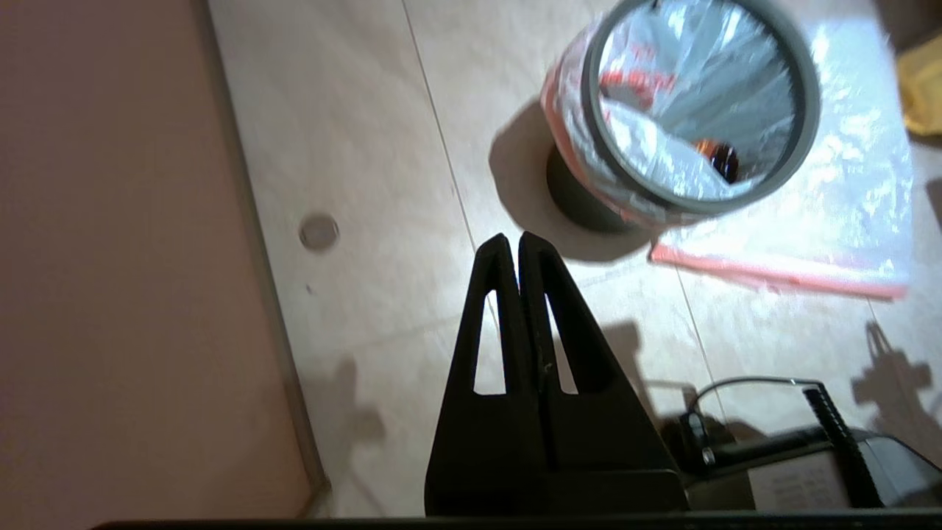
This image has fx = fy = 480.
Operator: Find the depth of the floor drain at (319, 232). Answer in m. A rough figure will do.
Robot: 0.73
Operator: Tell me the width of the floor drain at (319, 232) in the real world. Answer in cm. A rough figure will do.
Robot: 6
